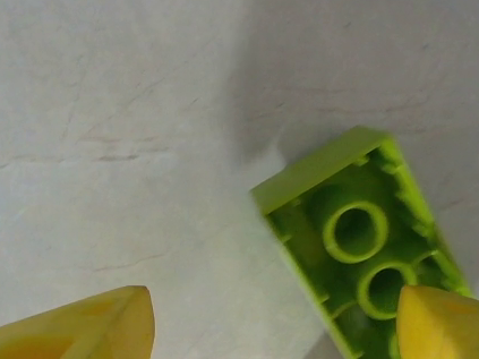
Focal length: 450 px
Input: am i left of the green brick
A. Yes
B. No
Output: A
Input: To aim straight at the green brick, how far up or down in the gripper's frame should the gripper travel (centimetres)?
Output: up by 1.0 cm
